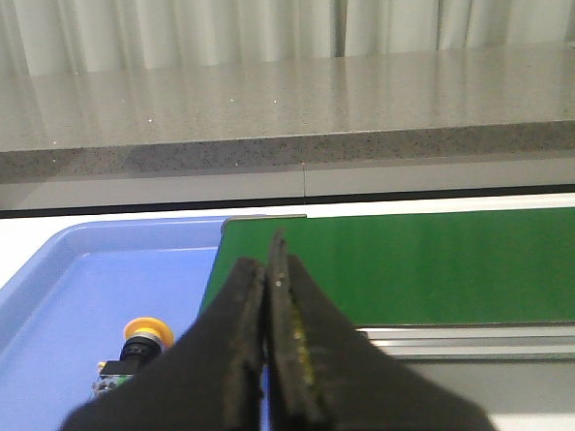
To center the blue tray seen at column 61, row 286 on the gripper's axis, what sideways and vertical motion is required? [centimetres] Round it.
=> Left 20 cm, down 19 cm.
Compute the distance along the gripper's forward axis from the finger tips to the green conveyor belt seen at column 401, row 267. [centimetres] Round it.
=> Approximately 21 cm.
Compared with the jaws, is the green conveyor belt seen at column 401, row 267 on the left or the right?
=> Right.
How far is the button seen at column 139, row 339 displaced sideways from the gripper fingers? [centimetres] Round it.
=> Left 9 cm.
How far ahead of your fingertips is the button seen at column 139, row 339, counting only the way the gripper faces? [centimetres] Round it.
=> Approximately 19 cm.
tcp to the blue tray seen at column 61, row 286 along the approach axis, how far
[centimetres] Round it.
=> Approximately 31 cm.
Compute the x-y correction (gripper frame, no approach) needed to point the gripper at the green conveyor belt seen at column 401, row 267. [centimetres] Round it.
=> Right 10 cm, down 11 cm.
